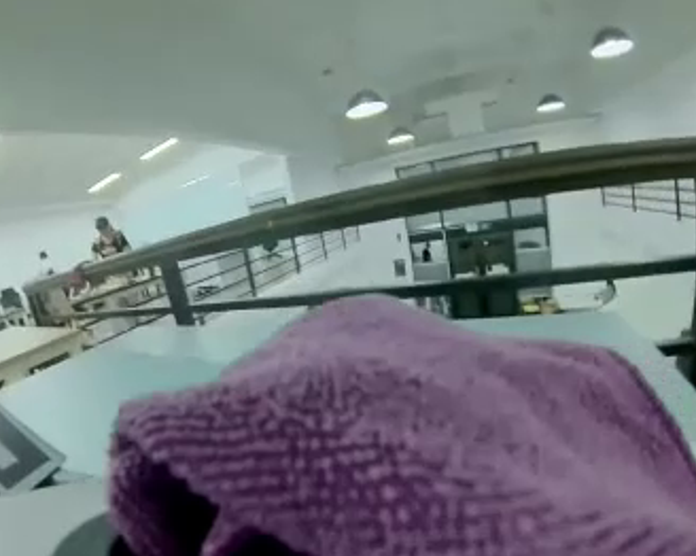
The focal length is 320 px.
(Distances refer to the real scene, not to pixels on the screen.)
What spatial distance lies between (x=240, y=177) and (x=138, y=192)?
2.06 m

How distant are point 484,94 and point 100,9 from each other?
5527 millimetres

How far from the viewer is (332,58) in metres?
3.80

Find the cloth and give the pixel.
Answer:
(470,453)

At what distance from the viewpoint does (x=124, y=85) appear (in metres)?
2.20

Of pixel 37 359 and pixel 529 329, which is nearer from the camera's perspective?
pixel 529 329

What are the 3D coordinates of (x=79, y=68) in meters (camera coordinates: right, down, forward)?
(-2.070, -1.809, 1.762)

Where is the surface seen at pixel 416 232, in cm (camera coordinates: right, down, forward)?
(142.8, -93.1, 675.0)

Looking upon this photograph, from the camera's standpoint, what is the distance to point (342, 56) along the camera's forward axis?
12.504 feet

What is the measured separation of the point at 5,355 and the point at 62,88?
92.93 inches

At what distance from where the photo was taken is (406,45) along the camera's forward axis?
394.1 cm

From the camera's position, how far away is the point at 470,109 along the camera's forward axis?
5.31 metres

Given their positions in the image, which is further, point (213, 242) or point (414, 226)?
point (414, 226)

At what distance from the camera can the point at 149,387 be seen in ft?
1.56

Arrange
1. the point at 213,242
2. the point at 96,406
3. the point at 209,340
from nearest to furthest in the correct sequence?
1. the point at 96,406
2. the point at 209,340
3. the point at 213,242

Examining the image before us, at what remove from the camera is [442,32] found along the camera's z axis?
3.77m

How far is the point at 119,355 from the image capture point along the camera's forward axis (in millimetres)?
640

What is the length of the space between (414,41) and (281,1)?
203.7cm
